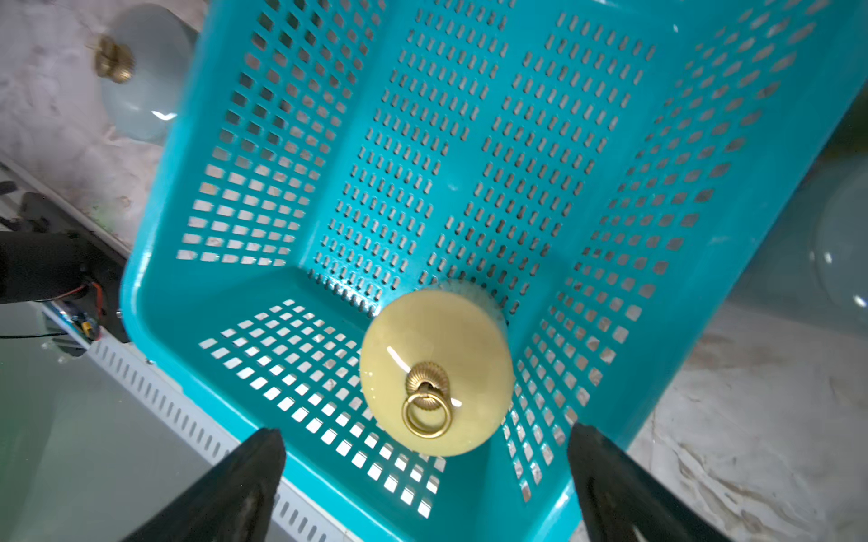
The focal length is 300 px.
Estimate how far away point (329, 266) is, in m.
0.260
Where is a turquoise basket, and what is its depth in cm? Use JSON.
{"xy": [565, 153], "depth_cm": 21.5}
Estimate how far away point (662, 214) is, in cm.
14.6
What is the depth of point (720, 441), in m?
0.203
